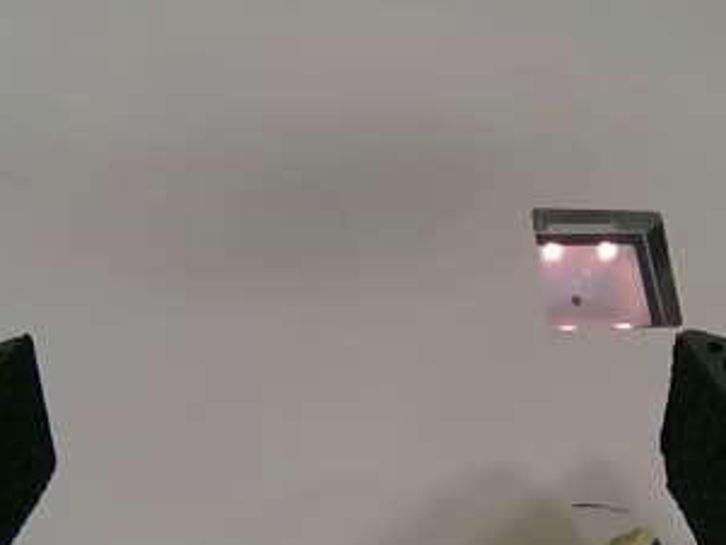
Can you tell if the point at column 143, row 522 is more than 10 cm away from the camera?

yes

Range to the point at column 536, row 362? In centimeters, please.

35.8 cm from the camera.

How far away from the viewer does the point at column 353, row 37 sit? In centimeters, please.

The camera is 38.4 cm from the point at column 353, row 37.

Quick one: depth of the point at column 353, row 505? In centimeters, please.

The camera is 31.7 cm from the point at column 353, row 505.

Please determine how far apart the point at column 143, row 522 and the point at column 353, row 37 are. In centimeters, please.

That's roughly 20.4 cm.

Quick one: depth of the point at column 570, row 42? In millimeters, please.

The camera is 417 mm from the point at column 570, row 42.

